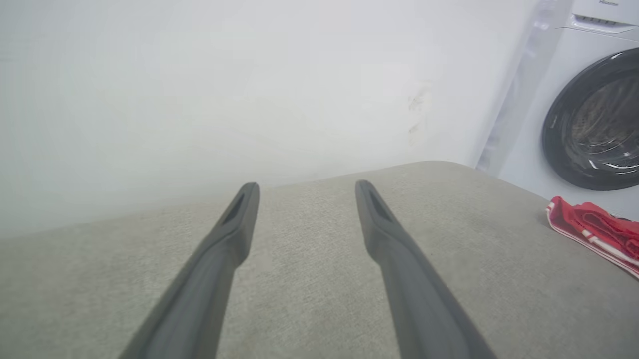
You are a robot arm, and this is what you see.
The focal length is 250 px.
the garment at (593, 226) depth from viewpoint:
31.6 centimeters
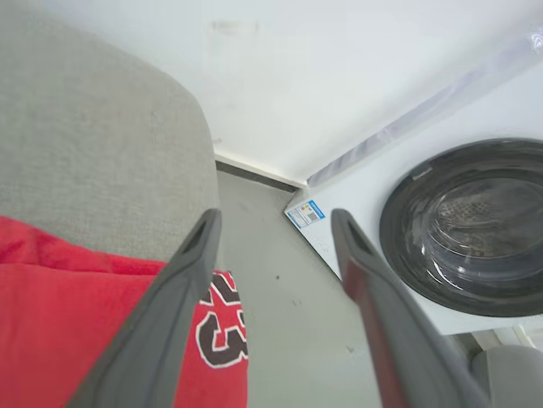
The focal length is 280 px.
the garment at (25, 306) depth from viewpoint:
13.3 centimeters
